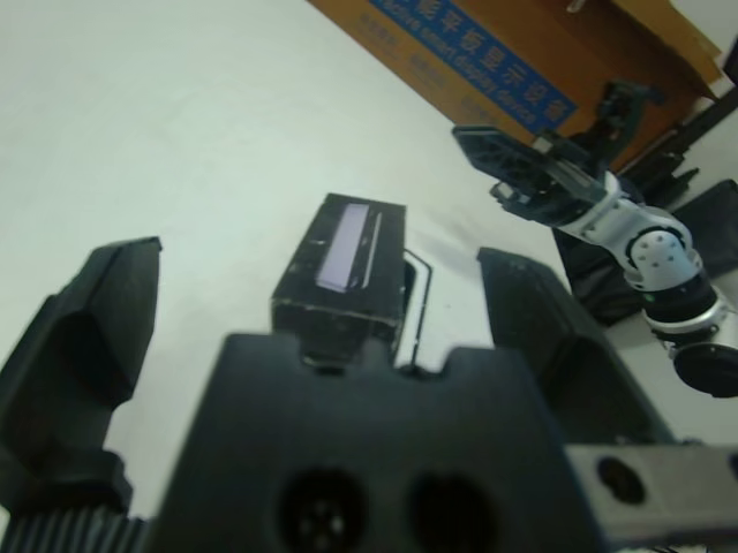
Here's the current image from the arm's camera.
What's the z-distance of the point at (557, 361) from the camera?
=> 7.5 cm
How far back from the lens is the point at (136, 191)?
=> 16.8 cm
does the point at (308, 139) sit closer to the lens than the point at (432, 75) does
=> yes
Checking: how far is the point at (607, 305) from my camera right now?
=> 151.3 cm
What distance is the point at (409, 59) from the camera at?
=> 133.3 cm
